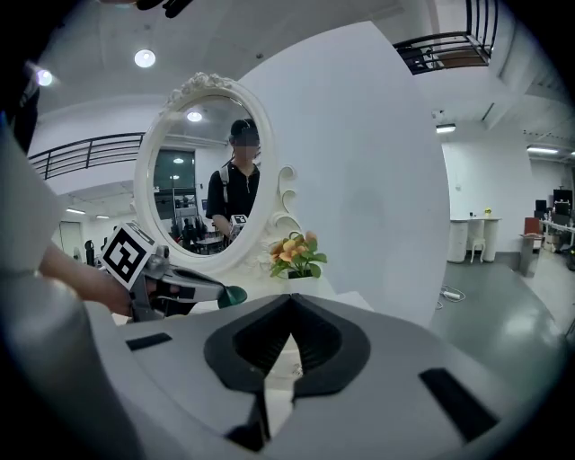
Operator: Pick the farther one: pixel (354, 317) or pixel (235, 284). Answer in JSON.
Robot: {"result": "pixel (235, 284)"}
Operator: camera to pixel (289, 252) distance pls
Use millimetres. Roughly is fine. Answer in JSON.
Robot: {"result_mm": 276}
Operator: So how far away from us is pixel (253, 265) in this picture, in millimetres? Roughly is fine. Answer in JSON.
Robot: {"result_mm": 373}
